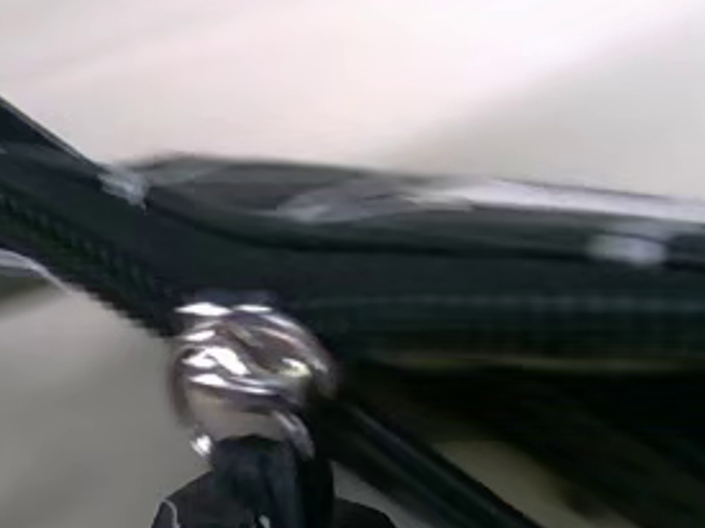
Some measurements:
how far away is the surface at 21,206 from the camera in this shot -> 8.6 cm or so.
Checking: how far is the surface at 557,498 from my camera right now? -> Maybe 8.4 cm.
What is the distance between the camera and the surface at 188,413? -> 8.2 cm or so.
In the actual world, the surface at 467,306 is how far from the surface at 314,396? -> About 1.4 cm, straight-line.
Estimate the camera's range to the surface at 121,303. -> 8.3 cm, roughly.
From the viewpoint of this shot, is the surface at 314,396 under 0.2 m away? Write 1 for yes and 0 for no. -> 1
